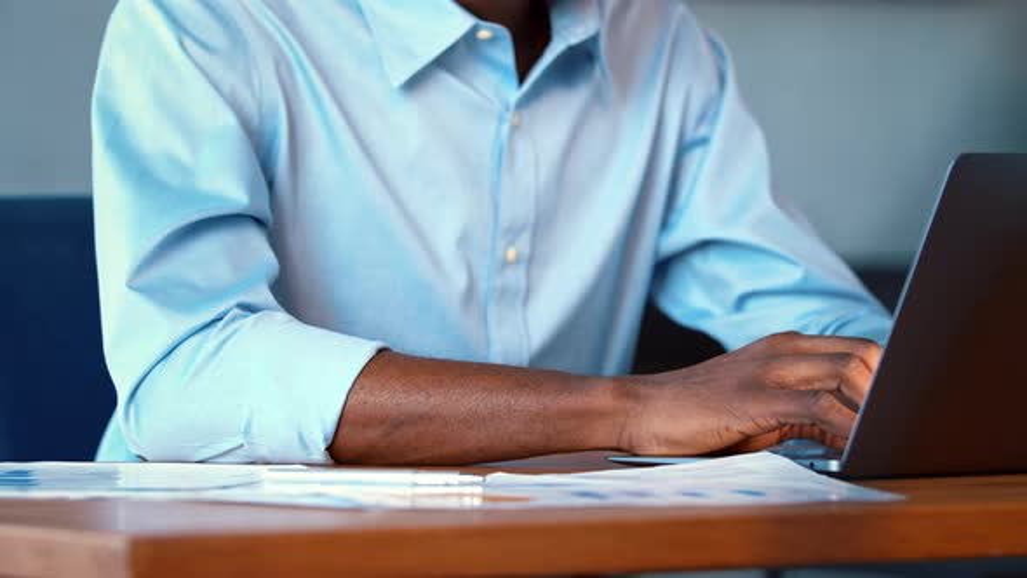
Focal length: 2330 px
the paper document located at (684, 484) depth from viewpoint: 1.46 meters.
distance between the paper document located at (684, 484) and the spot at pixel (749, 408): 0.27 meters.
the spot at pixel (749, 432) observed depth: 1.73 meters.
